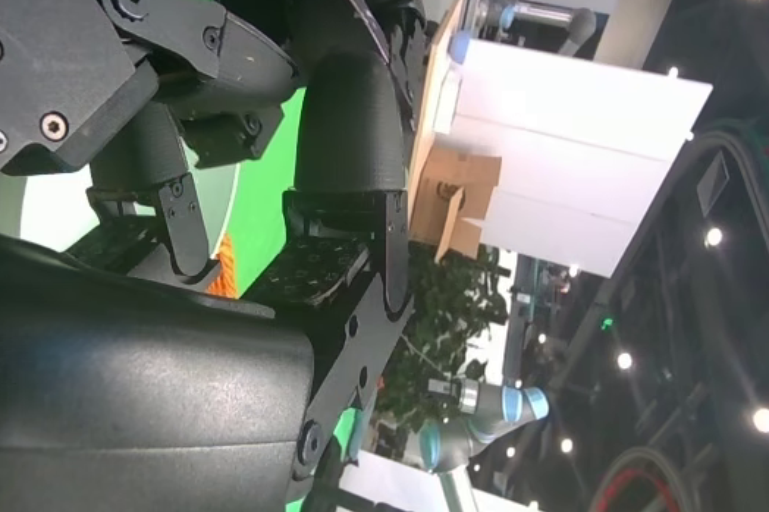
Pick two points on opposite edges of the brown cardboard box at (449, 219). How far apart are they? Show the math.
Actual span ≈ 45.9 cm
Endpoints: (441, 258), (464, 155)
Span in the image = √((464 - 441)² + (258 - 155)²) = 106 px
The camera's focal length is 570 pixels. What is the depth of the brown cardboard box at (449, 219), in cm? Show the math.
Depth = focal length · actual span / span in the image = 570 · 45.9 / 106 = 246.8 cm
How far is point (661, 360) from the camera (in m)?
4.688
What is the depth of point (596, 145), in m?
2.418
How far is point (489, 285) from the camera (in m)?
4.655
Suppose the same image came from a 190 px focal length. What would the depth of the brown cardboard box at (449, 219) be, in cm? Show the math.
Depth = focal length · actual span / span in the image = 190 · 45.9 / 106 = 82.3 cm
